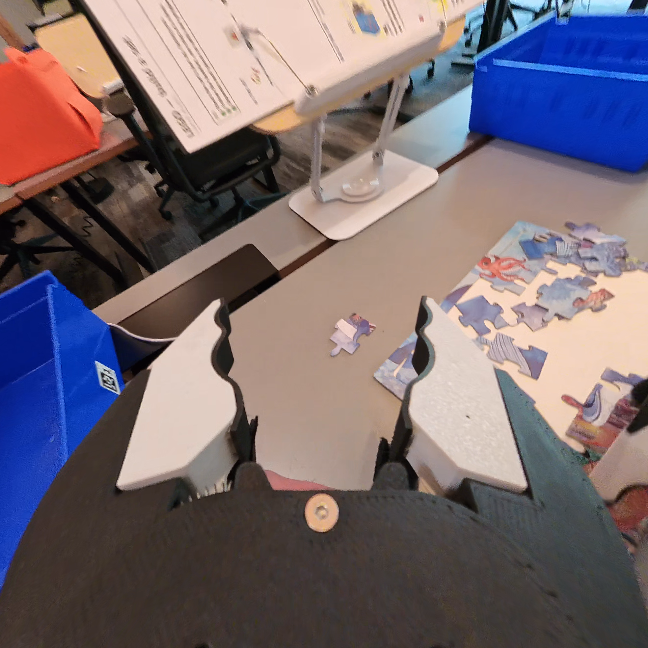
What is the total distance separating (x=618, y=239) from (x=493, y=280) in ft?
0.51

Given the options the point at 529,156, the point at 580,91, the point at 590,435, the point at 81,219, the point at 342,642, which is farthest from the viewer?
the point at 81,219

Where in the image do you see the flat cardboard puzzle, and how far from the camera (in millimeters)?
[561,336], 277 millimeters

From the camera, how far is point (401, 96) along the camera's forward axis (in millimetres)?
389

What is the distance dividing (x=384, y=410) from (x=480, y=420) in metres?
0.21

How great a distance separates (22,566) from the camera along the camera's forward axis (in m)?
0.05

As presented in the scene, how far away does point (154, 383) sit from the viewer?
0.267ft

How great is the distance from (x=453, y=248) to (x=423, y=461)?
0.36m

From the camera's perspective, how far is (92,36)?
3.800 ft

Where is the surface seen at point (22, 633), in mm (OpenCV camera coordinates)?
(-44, 45, 40)

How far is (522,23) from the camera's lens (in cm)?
260.5

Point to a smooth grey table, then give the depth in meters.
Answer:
(403, 252), 0.378 meters

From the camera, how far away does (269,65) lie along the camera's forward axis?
28.9 centimetres

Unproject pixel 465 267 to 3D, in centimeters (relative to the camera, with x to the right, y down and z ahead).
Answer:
(18.0, -7.2, 34.5)

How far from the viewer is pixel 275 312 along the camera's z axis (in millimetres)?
364

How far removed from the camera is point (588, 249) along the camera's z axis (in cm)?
32.4

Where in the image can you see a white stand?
(365,196)

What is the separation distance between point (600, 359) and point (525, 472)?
295mm

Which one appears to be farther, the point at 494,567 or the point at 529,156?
the point at 529,156

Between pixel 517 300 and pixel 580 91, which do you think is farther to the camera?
pixel 580 91
